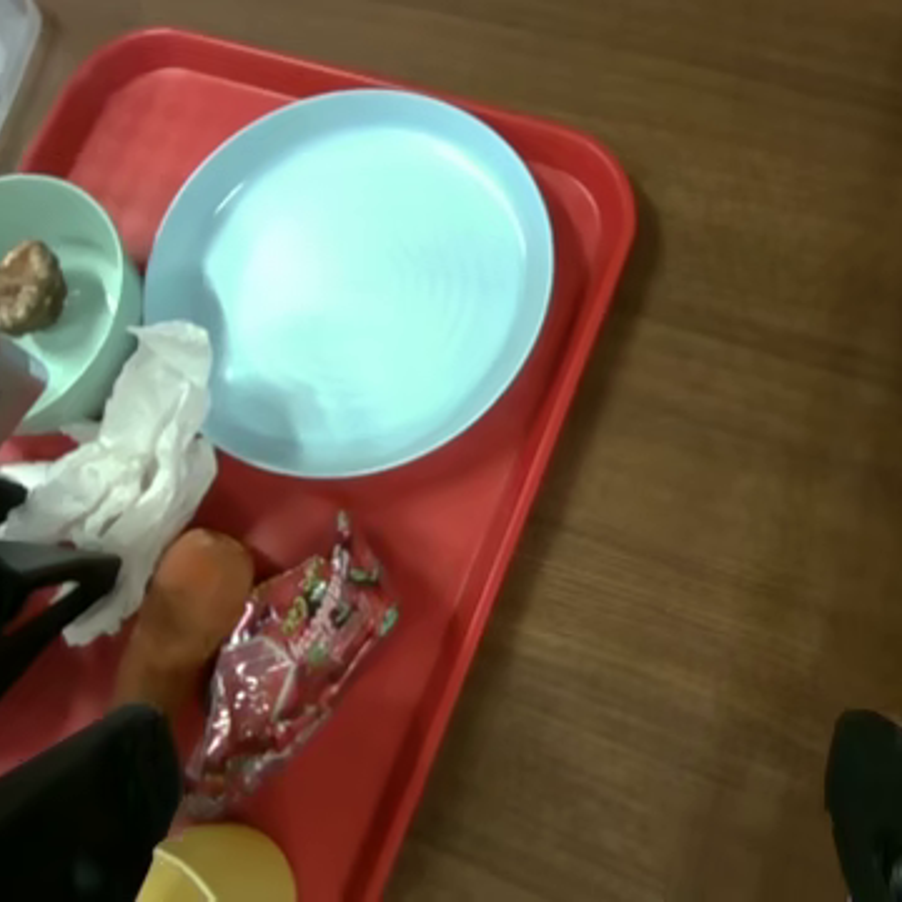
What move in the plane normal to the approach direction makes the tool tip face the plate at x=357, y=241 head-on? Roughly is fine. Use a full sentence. In the plane at right angles to the fingers, the tool must move to align with the plate at x=357, y=241 by 7 cm to the left and 0 cm up.
